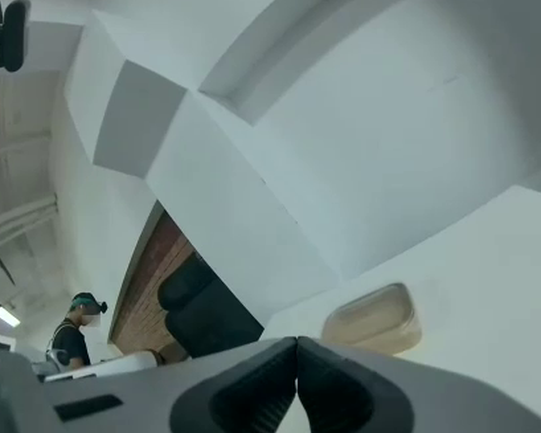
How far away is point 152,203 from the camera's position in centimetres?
86.9

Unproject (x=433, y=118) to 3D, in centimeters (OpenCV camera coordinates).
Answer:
(44.6, -29.6, 43.5)

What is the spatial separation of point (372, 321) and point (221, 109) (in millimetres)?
680

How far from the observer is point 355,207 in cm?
61.1

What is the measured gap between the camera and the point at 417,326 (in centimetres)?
19.7

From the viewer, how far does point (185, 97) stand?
55.4 centimetres

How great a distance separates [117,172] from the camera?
945mm

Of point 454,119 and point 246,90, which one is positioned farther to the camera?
point 246,90

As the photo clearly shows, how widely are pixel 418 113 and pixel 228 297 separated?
94.6 centimetres

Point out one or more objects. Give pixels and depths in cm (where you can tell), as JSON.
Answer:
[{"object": "person", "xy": [73, 331]}, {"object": "box", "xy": [372, 319], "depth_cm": 24.5}]

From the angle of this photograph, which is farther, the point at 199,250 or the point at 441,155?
the point at 199,250

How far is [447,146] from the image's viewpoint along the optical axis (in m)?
0.43

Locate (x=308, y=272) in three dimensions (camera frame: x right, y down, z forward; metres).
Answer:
(0.109, 0.159, 0.547)

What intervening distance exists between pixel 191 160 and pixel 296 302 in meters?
0.56

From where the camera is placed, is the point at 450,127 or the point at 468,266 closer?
the point at 468,266

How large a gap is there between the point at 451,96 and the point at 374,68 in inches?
9.18

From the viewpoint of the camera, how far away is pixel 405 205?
1.764 ft

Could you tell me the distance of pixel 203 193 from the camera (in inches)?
24.82
